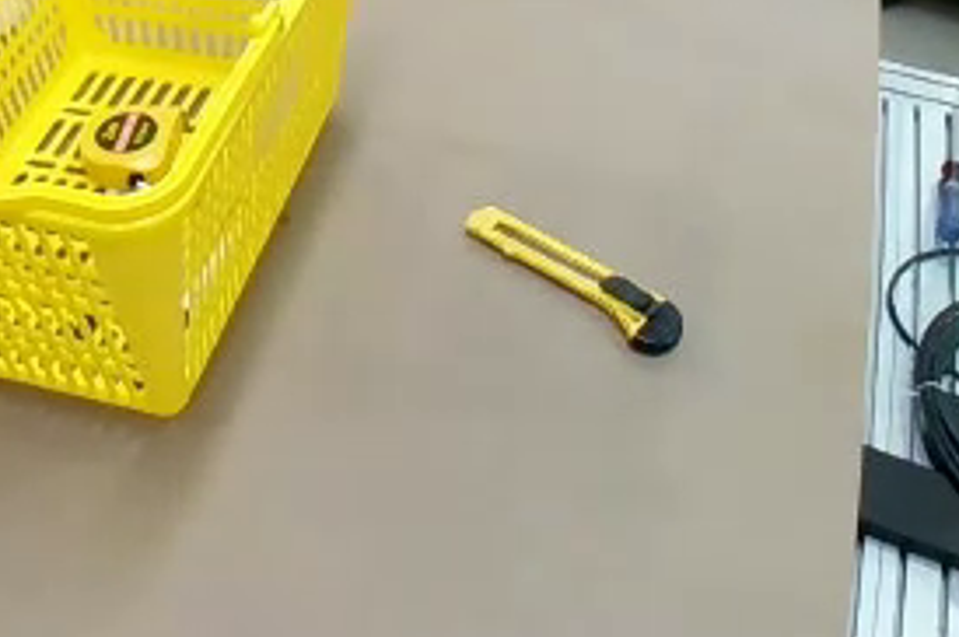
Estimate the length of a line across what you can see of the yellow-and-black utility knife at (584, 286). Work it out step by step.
Actual size ≈ 14.1 cm
Edges: (471, 220), (677, 340)
Apparent size = √((677 − 471)² + (340 − 220)²) = 238 px
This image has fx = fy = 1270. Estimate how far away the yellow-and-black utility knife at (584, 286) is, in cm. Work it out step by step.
Distance = focal length × actual size / apparent size = 1270 × 14.1 / 238 = 75.2 cm
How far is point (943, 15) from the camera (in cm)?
245.1
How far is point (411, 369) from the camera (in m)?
0.678
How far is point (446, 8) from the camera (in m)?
0.888
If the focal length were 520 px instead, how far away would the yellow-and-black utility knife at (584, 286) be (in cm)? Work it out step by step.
Distance = focal length × actual size / apparent size = 520 × 14.1 / 238 = 30.8 cm
